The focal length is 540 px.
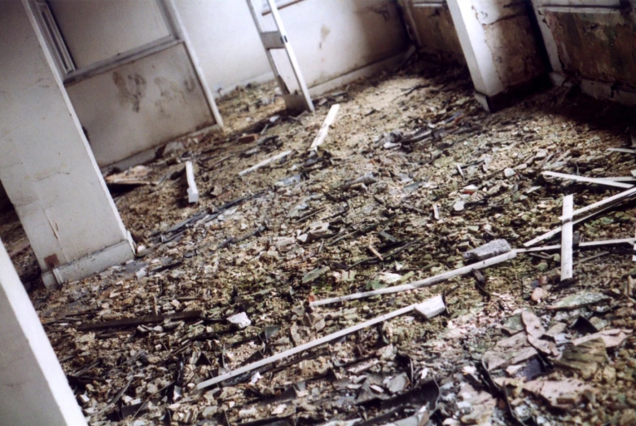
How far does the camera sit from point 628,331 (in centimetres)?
250

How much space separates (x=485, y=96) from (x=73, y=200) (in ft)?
14.3

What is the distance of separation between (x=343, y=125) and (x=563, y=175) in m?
3.75

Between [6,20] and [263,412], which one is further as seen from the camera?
[6,20]

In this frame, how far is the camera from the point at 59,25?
34.7 feet

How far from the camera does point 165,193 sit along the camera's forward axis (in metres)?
7.23

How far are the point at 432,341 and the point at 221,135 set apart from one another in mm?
6747

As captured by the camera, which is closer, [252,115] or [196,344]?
[196,344]

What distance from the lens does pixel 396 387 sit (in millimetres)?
2705

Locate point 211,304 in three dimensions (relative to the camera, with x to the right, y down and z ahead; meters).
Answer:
(-0.83, 0.71, 4.19)

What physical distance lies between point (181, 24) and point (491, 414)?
774 centimetres

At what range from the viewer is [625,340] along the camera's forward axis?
2.46 meters

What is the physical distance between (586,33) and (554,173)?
143cm

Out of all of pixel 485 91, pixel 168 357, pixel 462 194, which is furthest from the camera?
pixel 485 91

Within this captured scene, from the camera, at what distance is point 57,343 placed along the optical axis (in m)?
4.38

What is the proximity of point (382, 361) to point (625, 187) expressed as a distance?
204cm

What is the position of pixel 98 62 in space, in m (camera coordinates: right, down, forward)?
(-3.47, -2.38, 8.55)

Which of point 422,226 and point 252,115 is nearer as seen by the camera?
point 422,226

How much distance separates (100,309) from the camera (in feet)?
15.6

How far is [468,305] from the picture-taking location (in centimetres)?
311

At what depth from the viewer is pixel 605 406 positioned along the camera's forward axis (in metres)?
2.19

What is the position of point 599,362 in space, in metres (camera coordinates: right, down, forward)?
(1.25, 0.66, 2.40)

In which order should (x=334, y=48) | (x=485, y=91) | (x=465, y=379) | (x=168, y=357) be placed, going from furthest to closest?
(x=334, y=48) > (x=485, y=91) > (x=168, y=357) > (x=465, y=379)
